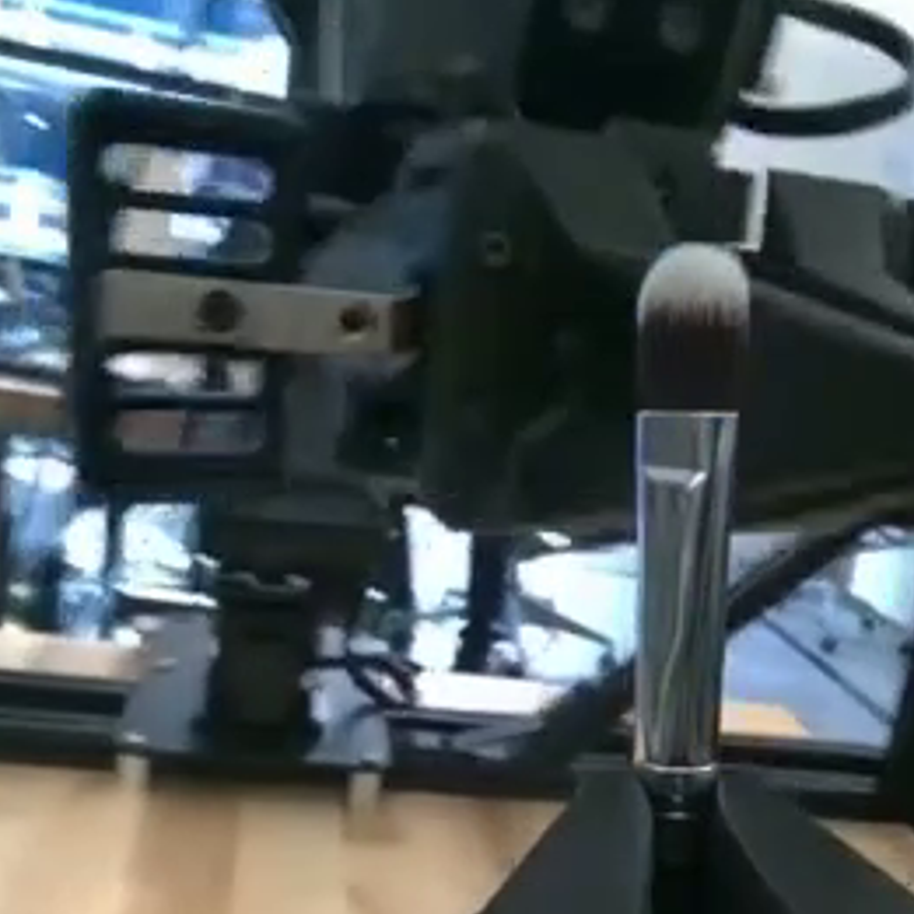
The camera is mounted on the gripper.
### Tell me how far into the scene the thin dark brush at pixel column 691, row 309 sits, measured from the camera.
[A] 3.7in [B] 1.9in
A

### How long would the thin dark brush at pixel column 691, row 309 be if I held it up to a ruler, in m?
0.013m

